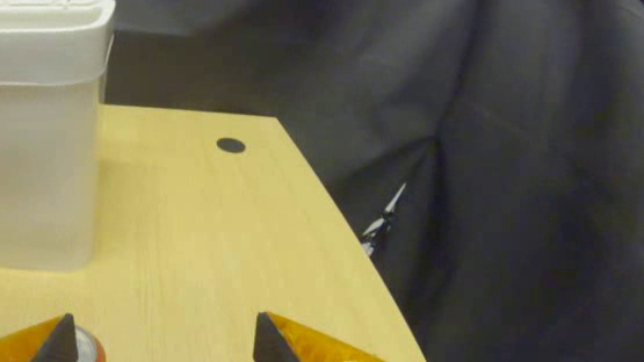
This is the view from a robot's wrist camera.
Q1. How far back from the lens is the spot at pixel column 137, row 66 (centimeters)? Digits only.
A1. 59.2

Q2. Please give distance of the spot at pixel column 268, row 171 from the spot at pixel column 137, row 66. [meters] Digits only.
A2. 0.329

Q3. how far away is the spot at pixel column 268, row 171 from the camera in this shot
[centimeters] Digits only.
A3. 61.9

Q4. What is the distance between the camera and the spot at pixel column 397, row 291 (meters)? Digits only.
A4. 1.058

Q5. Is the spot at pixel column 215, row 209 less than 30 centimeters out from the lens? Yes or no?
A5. No

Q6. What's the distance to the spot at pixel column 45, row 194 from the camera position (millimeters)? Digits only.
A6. 252

